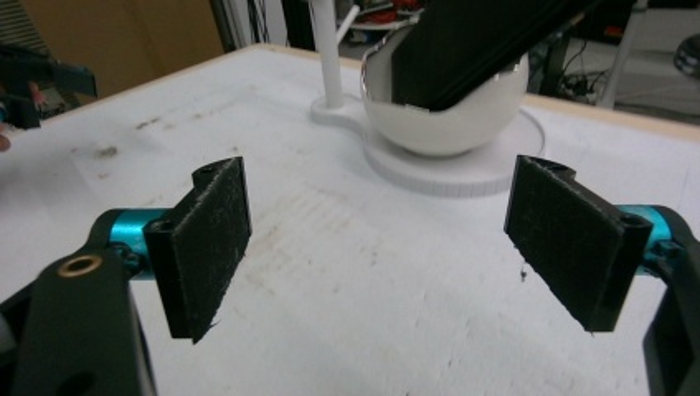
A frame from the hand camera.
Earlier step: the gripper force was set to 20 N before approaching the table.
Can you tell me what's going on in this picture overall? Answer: A gripper with two black padded jaws is held open over a scuffed white tabletop. Farther back, a shiny rounded bowl-like object sits on a round white base beside a white post, with a dark black object reaching into it. The background is a cluttered room with cables and a brown panel.
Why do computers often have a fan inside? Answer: A fan moves air through the computer to carry away heat from parts like the processor.
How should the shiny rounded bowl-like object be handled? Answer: Gently, to avoid scratching or tipping it
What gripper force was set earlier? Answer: The gripper force was set to 20 N.
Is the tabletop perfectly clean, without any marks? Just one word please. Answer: No
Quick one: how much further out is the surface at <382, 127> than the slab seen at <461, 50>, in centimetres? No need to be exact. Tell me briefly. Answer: 7 centimetres farther.
